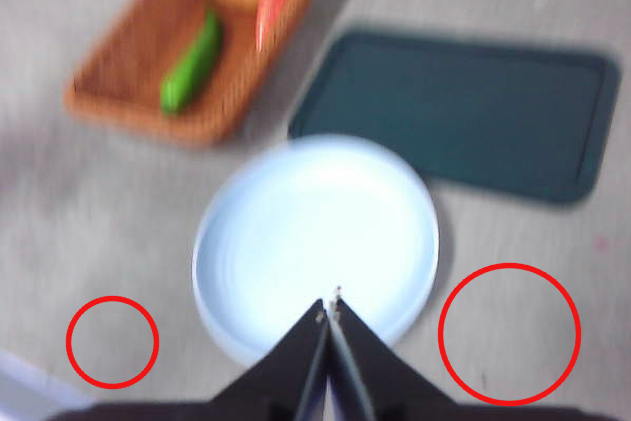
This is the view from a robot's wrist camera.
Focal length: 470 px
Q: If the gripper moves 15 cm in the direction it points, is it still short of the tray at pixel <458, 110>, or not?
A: Yes.
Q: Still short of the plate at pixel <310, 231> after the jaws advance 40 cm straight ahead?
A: No.
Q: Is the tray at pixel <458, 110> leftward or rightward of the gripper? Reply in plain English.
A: Right, no doubt.
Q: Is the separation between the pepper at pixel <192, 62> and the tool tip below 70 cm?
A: Yes.
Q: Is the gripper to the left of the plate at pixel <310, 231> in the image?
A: No.
